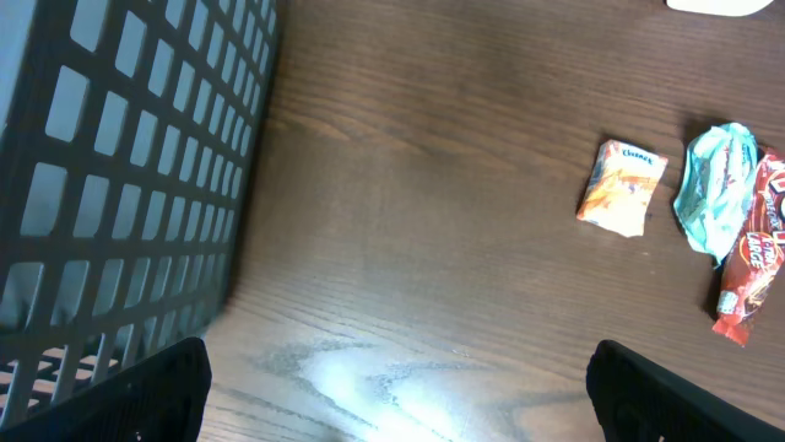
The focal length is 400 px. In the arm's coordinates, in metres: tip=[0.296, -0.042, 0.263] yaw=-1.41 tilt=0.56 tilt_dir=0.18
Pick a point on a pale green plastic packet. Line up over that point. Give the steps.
Pale green plastic packet: at (713, 201)
Spot straight below the gripper: (397, 290)
Offset right in the picture ≈ 0.262 m
Offset up in the picture ≈ 0.078 m
Picture right, in the arm's axes = (cos(yaw), sin(yaw)) = (cos(-1.41), sin(-1.41)) = (0.160, -0.987)
Picture up, in the arm's axes = (-sin(yaw), cos(yaw)) = (0.987, 0.160)
Move = offset right × picture right + offset up × picture up = 0.262 × (0.160, -0.987) + 0.078 × (0.987, 0.160) = (0.119, -0.246) m
Goal = tip + move = (0.296, -0.042) + (0.119, -0.246) = (0.415, -0.288) m
Distance to move = √(0.119² + (-0.246)²) = 0.273 m
Lined up already (within 0.02 m)? 0.273 ≥ 0.02, so no
